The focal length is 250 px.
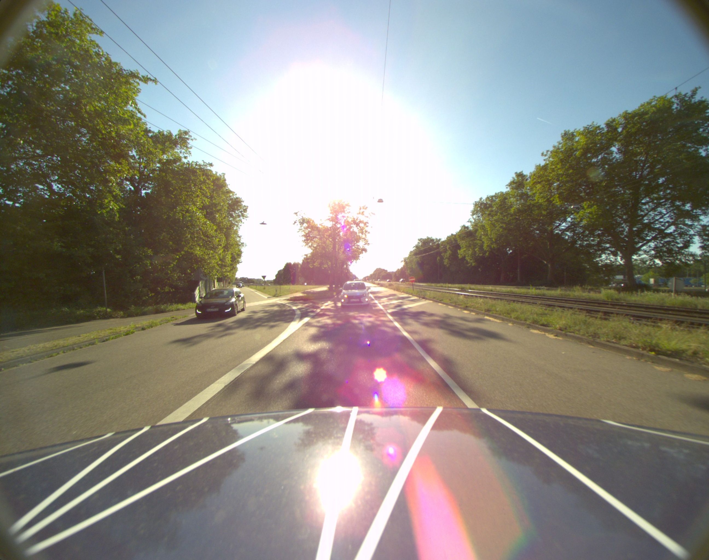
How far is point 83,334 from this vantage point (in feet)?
29.9

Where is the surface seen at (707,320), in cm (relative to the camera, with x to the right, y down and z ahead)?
(1228, 131, 870)

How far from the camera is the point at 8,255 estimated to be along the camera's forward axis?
1225 cm

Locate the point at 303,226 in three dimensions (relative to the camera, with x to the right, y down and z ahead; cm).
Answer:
(-698, -751, 3315)

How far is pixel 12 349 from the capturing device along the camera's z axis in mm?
6967

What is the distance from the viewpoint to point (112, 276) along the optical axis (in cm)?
1549

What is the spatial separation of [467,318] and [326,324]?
221 inches

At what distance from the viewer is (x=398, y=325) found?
8.89 m

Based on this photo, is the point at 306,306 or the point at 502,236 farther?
the point at 502,236

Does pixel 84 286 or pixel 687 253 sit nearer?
pixel 84 286

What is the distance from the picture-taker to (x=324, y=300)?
20.8 meters

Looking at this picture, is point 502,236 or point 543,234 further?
point 502,236

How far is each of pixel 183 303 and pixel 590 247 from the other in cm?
4399

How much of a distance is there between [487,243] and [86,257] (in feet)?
149

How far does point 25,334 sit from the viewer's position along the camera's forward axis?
9844 millimetres

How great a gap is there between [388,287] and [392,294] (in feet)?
52.2

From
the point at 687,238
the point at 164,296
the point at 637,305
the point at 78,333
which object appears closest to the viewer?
the point at 78,333

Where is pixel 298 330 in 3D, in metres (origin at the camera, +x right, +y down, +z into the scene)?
(-2.00, 1.66, 8.64)

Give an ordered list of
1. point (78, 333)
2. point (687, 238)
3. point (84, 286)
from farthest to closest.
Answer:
point (687, 238), point (84, 286), point (78, 333)

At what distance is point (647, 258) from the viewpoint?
1072 inches

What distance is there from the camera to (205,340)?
7697mm

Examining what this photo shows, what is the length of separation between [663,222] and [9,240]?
4846 cm

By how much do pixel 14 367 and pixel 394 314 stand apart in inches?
437
